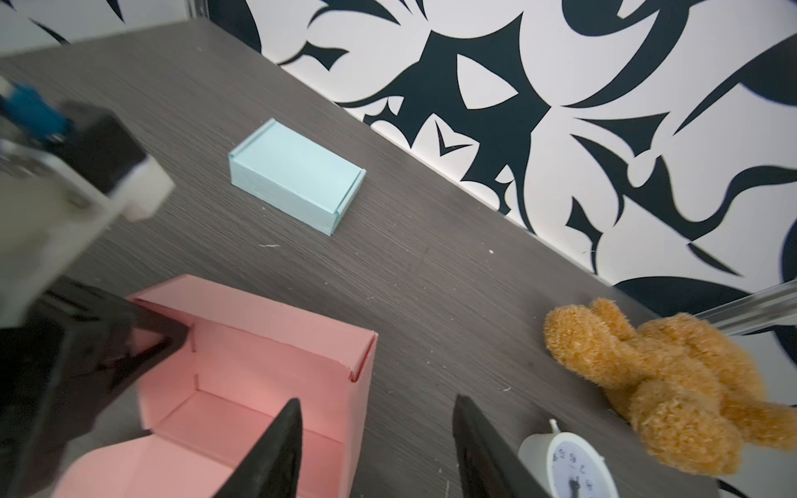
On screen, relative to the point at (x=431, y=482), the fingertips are higher.
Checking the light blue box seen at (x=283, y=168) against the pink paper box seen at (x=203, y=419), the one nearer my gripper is the pink paper box.
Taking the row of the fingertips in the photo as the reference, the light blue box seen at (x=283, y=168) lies above it.
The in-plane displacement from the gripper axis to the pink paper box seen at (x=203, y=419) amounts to 135 mm left and 118 mm down.
